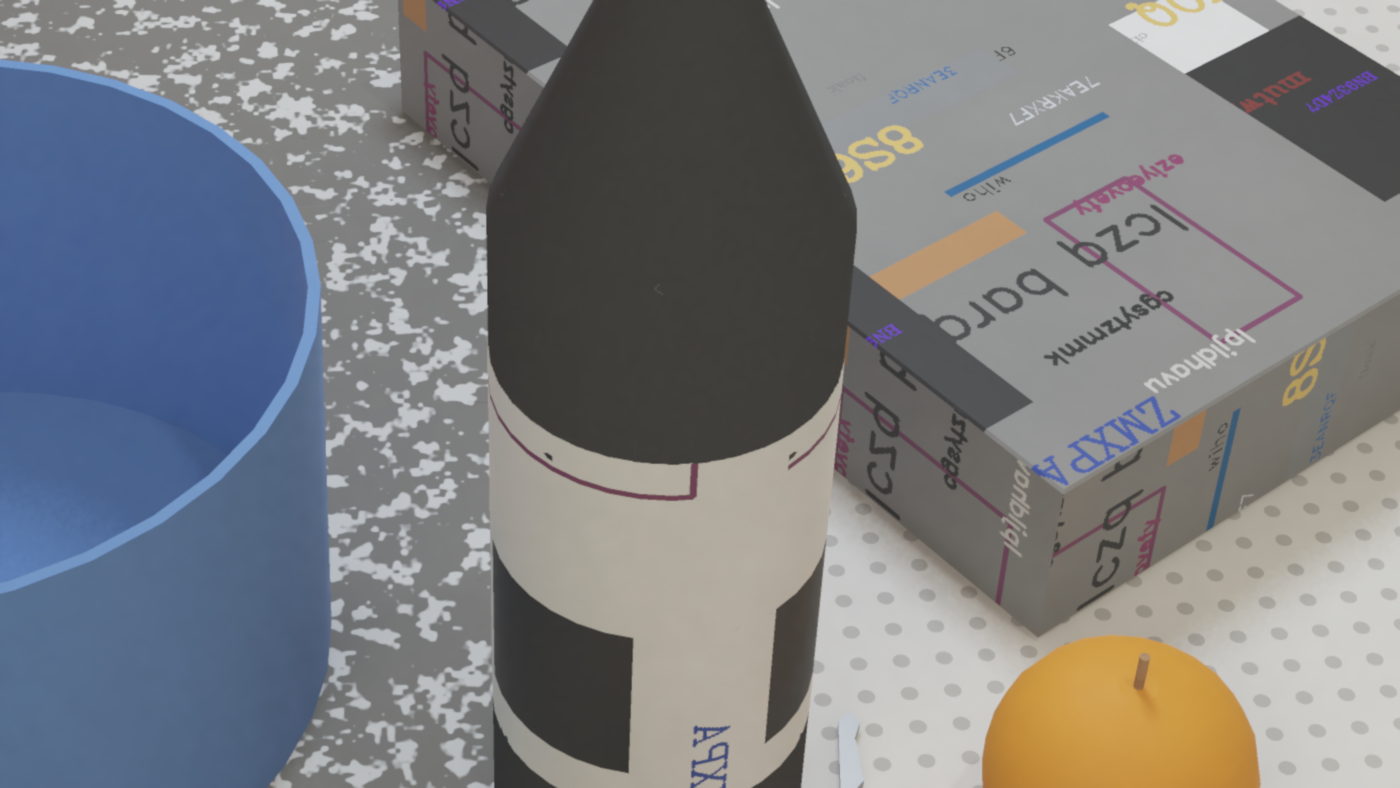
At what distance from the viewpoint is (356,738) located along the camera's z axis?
70.2cm

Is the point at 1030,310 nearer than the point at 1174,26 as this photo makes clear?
Yes

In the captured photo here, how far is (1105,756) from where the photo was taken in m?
0.635

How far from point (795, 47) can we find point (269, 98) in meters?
0.180

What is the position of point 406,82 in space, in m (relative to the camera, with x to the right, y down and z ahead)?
(-0.094, -0.100, 0.888)

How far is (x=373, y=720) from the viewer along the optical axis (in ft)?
2.317

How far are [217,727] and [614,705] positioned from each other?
0.103m

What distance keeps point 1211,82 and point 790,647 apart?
0.965ft

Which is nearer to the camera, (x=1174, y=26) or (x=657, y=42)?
(x=657, y=42)

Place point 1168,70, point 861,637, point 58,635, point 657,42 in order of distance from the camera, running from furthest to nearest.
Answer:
point 1168,70
point 861,637
point 58,635
point 657,42

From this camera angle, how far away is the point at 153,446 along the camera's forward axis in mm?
772

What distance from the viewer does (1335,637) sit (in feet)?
2.437

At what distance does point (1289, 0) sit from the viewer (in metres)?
0.970

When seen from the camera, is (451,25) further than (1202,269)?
Yes

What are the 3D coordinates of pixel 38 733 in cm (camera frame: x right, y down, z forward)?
(-14.5, 7.5, 60.9)

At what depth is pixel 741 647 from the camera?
60.7cm

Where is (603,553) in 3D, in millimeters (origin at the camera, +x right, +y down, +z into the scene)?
(-20, 34, 583)

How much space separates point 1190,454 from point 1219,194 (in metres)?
0.096

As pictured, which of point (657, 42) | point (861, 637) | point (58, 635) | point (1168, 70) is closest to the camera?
point (657, 42)

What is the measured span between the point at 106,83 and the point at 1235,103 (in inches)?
13.12

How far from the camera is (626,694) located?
0.610 m

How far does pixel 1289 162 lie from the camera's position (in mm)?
807

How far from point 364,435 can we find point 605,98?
10.86 inches
